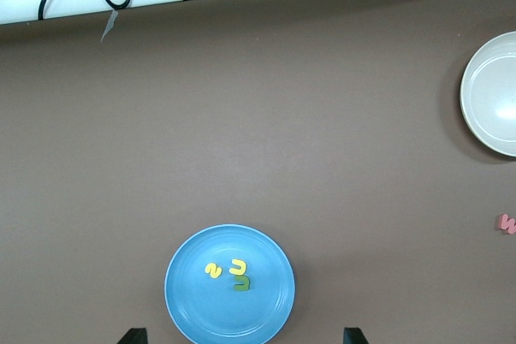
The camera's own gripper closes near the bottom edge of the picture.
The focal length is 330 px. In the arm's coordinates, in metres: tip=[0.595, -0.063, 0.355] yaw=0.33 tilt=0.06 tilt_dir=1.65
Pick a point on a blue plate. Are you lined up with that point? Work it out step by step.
Blue plate: pixel (209, 321)
Going straight down, the gripper lands at: (258, 242)
Error right in the image ≈ -0.080 m
Error up in the image ≈ -0.122 m
Image right, in the arm's axes = (cos(yaw), sin(yaw)) = (cos(0.33), sin(0.33)) = (0.946, 0.324)
Image up, in the arm's axes = (-sin(yaw), cos(yaw)) = (-0.324, 0.946)
Move = error right · image right + error up · image up = -0.080 · (0.946, 0.324) + (-0.122) · (-0.324, 0.946) = (-0.036, -0.141) m
New position = tip + move = (0.595, -0.063) + (-0.036, -0.141) = (0.559, -0.204) m
Length of the move = √((-0.036)² + (-0.141)²) = 0.146 m
Lined up (within 0.02 m)? 0.146 ≥ 0.02, so no
